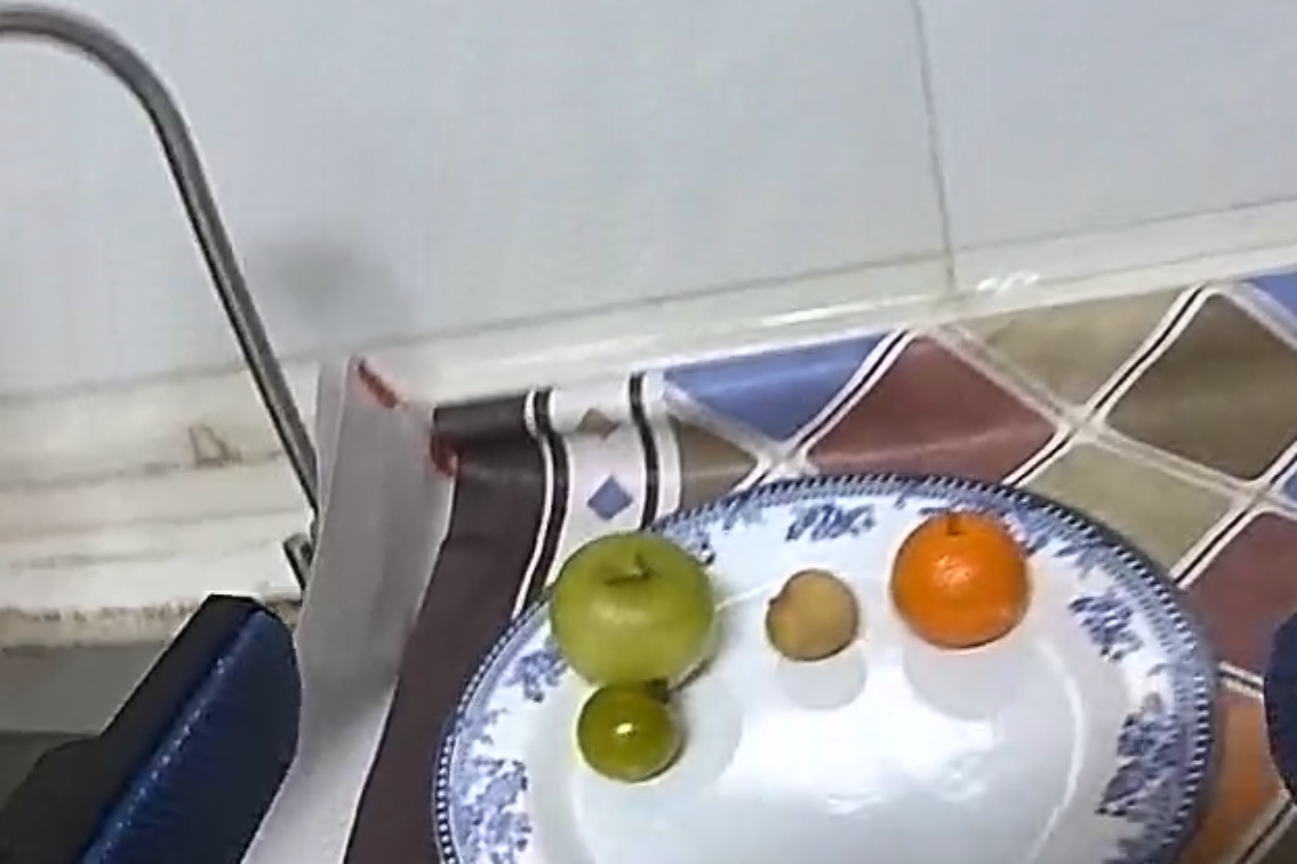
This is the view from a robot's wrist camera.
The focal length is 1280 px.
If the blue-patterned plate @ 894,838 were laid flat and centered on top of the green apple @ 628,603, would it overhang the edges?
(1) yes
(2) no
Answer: (1)
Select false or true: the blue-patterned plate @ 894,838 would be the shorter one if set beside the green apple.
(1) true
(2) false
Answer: (2)
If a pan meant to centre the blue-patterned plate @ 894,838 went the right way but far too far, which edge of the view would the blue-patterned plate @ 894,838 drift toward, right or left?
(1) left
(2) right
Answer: (1)
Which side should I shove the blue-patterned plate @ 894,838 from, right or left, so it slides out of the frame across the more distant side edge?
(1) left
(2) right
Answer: (2)
